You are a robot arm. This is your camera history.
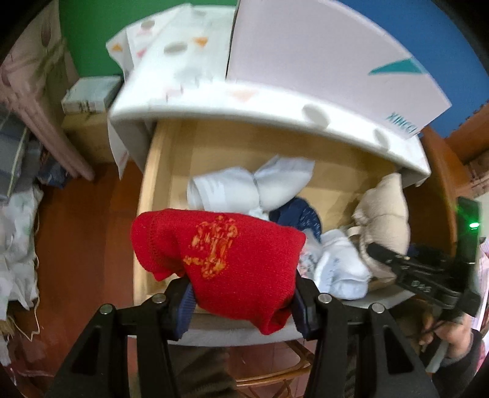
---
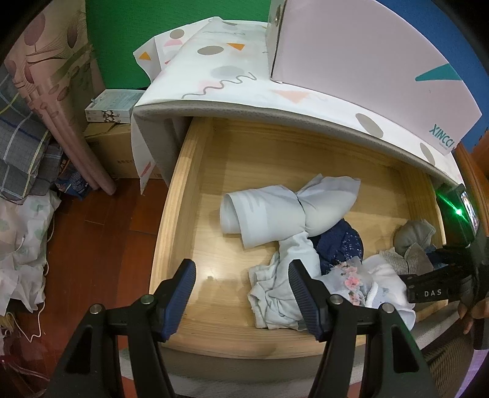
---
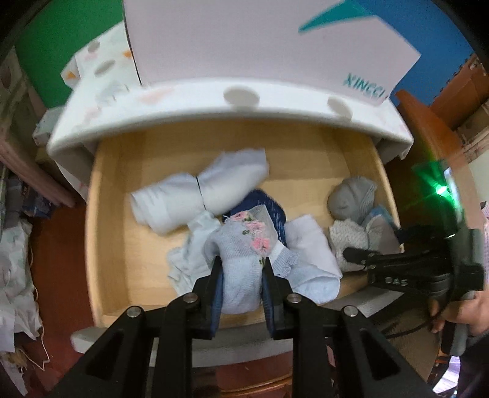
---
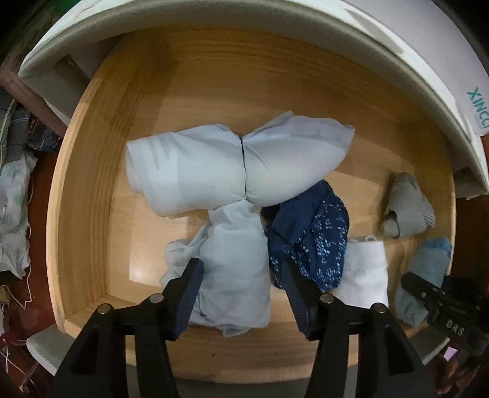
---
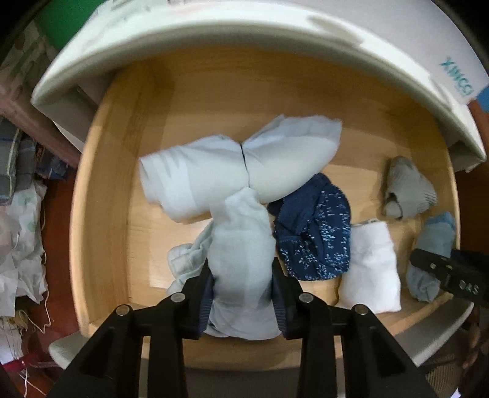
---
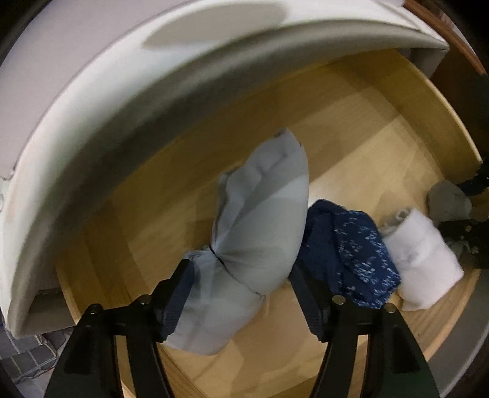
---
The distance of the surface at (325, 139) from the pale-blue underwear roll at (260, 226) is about 0.121 m.
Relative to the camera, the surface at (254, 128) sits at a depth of 0.172 m.
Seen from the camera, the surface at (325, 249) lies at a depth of 0.118 m.
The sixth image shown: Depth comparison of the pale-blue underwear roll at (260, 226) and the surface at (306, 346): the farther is the surface at (306, 346).
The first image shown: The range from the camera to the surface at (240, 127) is 0.309 m.
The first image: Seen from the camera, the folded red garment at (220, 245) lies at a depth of 0.098 m.
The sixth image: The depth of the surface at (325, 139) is 0.162 m.
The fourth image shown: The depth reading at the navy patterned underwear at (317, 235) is 0.137 m.
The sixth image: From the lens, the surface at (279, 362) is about 0.127 m away.
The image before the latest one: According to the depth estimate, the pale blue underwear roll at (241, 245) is 0.101 m from the camera.
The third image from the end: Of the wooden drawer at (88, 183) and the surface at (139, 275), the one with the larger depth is the surface at (139, 275).
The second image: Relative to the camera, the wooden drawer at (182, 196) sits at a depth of 0.167 m.
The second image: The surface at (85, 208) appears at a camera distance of 0.533 m.
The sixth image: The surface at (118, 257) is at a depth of 0.160 m.
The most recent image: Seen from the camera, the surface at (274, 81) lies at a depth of 0.180 m.
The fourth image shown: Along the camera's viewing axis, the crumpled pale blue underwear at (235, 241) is 0.120 m out.
